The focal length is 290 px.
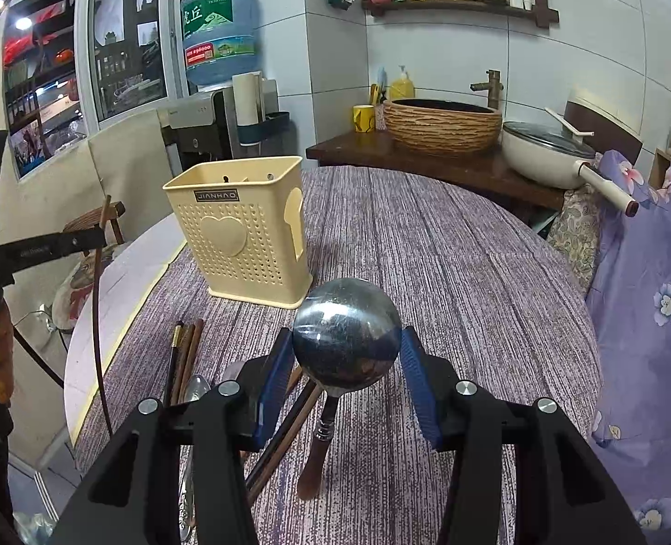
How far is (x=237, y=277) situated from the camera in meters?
0.314

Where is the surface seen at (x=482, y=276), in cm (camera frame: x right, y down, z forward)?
(19.0, 0.7, 33.4)

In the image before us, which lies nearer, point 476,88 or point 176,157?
point 476,88

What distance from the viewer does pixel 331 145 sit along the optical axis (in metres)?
0.870

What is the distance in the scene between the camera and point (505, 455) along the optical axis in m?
0.166

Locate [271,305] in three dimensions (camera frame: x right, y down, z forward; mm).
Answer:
(-74, 39, 326)

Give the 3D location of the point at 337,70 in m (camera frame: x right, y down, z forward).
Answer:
(-0.001, -0.738, 0.854)

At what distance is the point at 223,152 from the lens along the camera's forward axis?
0.795 meters

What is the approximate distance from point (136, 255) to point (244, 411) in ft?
1.668

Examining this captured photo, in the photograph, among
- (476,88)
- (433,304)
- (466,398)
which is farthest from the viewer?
(476,88)

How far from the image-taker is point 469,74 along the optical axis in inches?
31.23

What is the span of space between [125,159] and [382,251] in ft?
3.220

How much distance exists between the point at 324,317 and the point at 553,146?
683mm

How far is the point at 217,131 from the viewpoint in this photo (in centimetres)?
74.1

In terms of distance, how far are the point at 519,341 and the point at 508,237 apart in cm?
21.7

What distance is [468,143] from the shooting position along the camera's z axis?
0.657 metres

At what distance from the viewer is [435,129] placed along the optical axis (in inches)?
25.39

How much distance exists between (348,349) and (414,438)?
14.7 cm

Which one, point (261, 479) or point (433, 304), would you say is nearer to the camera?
point (261, 479)

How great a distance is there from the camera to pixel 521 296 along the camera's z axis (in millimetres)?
300

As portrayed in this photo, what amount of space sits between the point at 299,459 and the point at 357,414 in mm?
63

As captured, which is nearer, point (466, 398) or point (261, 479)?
point (466, 398)

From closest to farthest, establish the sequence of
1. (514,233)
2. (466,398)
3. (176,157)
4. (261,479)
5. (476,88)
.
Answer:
(466,398) < (261,479) < (514,233) < (476,88) < (176,157)
